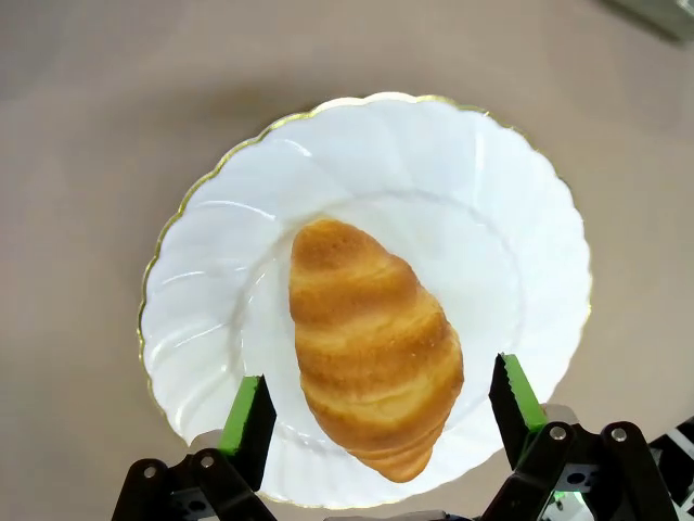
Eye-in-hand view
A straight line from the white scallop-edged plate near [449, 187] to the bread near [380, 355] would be 72 mm long.
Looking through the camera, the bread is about 138 mm away.
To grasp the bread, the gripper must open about 66 mm.
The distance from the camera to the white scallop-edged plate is 153 mm.
